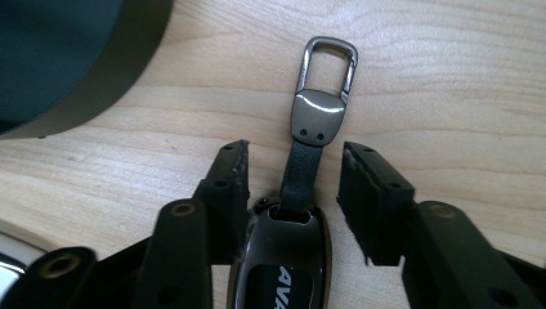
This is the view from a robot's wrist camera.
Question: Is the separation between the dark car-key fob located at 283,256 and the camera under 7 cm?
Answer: no

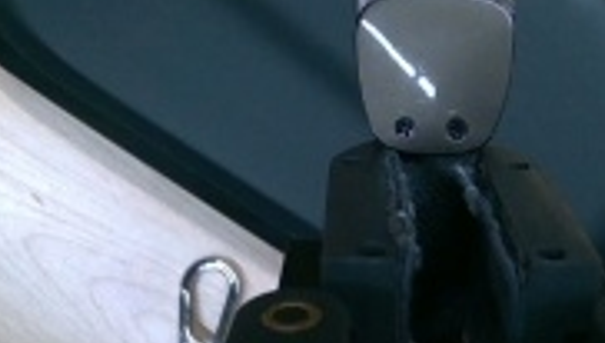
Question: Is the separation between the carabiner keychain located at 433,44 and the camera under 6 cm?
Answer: no

